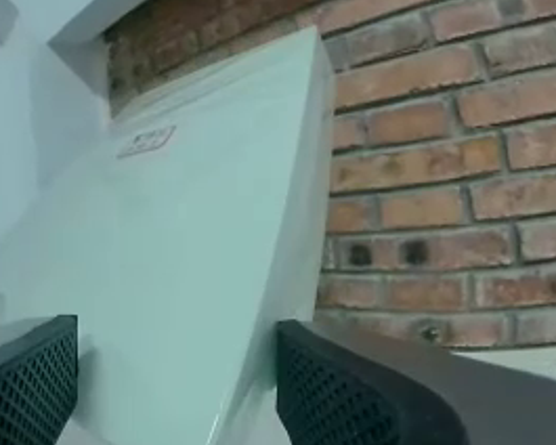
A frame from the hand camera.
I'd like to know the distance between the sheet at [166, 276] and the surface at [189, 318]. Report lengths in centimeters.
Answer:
Around 2 cm
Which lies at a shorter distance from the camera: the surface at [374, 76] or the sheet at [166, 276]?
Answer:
The sheet at [166, 276]
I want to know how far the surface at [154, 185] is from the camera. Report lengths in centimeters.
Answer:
Around 13 cm
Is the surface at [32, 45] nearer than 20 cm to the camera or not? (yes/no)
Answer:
No
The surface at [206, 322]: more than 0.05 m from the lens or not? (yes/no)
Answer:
Yes
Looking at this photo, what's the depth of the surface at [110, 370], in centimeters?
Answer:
Around 9 cm
